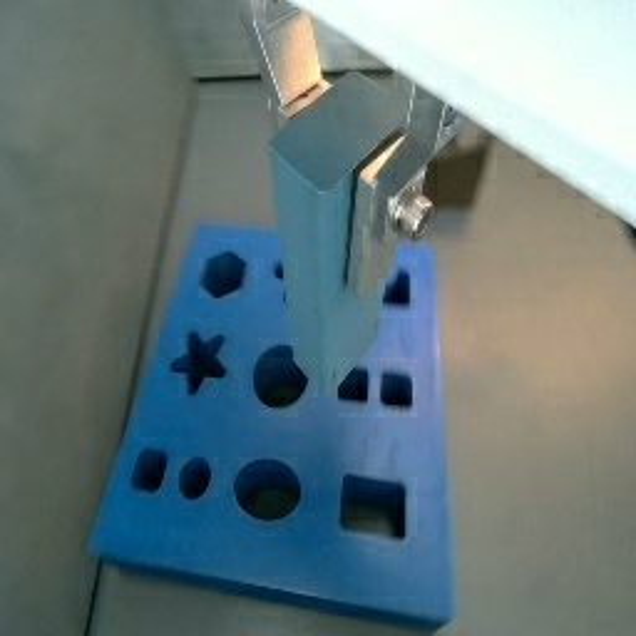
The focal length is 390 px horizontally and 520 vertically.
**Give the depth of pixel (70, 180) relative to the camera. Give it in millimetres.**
Its depth is about 371 mm.

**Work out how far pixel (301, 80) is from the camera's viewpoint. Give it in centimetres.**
13.8 cm from the camera.

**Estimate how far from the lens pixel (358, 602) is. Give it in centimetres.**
The depth is 23.1 cm.

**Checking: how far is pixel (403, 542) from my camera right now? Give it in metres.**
0.245 m from the camera.

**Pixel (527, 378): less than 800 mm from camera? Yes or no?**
yes

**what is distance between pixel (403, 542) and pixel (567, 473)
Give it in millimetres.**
Roughly 164 mm in a straight line.

